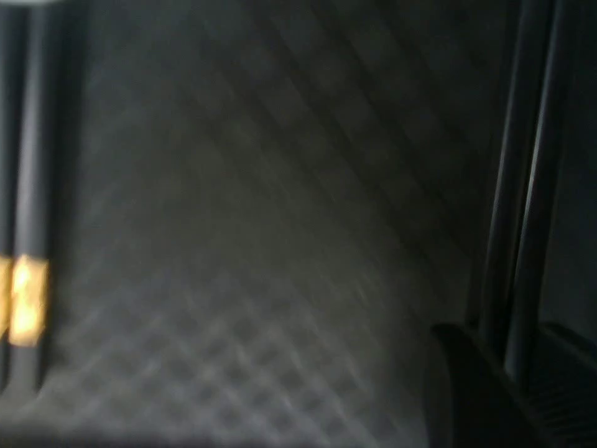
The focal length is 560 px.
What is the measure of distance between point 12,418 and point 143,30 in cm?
10.9

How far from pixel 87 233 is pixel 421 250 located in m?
0.082

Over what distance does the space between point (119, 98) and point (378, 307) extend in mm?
82

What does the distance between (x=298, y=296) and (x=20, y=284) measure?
6.8 centimetres

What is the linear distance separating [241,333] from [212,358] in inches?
0.43

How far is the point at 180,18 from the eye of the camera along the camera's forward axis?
0.118 m

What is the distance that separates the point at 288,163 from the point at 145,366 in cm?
6.7

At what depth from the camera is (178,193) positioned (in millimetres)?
132

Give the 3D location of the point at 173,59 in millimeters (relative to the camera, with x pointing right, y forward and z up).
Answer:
(-27, 121, 35)

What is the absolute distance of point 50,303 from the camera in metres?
0.139

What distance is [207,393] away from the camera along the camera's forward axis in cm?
15.3

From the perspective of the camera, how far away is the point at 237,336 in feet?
0.484

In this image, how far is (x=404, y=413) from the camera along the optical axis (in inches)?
6.35

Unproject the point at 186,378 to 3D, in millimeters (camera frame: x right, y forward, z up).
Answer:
(-30, 151, -42)

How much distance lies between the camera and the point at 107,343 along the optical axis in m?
0.145

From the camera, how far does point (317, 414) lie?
15.9 cm

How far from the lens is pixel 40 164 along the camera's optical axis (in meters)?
0.123

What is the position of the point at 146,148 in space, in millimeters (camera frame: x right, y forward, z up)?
(-35, 127, 17)
